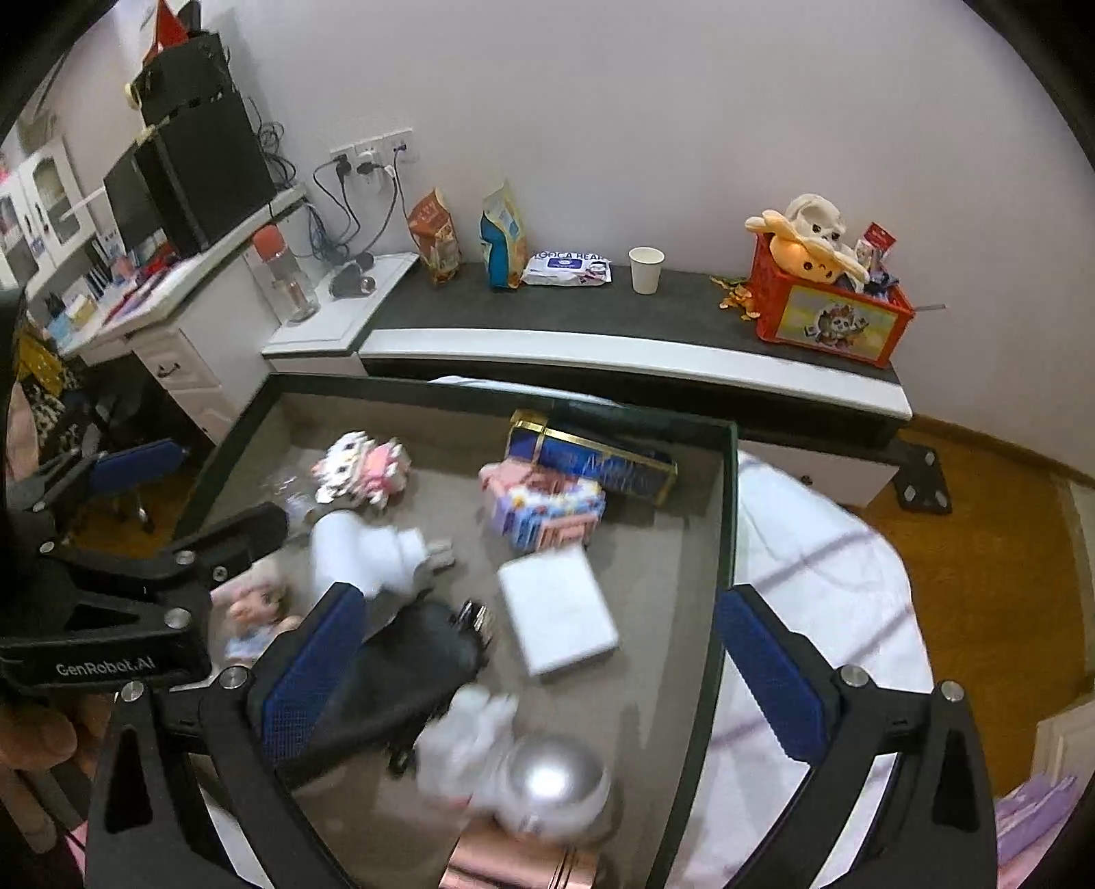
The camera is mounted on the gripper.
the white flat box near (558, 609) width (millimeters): 40
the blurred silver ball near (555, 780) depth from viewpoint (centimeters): 11.2
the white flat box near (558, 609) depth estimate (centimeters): 16.9
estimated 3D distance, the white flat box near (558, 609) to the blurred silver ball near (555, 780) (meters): 0.073
